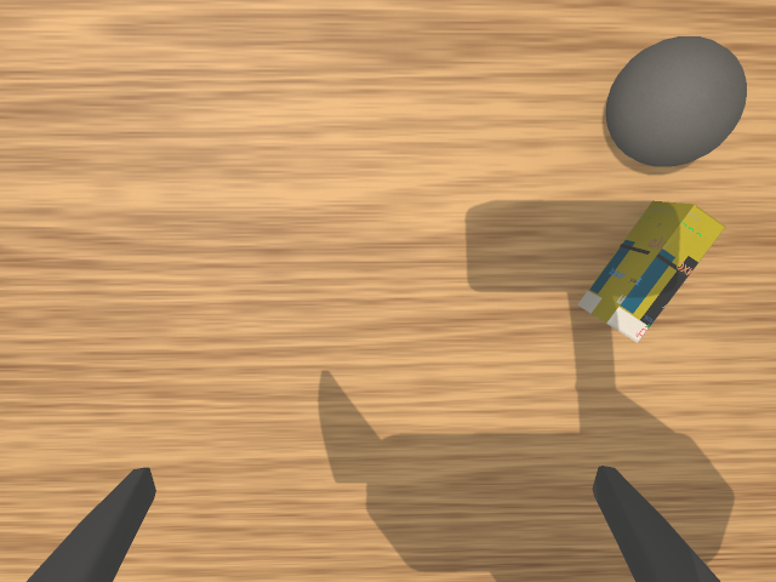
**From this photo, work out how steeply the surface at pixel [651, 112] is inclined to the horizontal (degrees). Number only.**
48

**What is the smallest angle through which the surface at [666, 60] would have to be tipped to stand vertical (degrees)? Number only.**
40

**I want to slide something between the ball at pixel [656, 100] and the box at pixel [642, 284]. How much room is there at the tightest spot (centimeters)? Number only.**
1.4

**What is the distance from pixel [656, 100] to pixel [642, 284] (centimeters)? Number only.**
6.3

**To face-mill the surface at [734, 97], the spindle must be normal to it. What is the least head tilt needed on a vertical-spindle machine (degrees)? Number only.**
25

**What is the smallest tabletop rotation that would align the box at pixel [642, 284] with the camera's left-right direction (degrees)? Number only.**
58

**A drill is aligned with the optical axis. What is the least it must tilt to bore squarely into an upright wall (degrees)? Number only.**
77

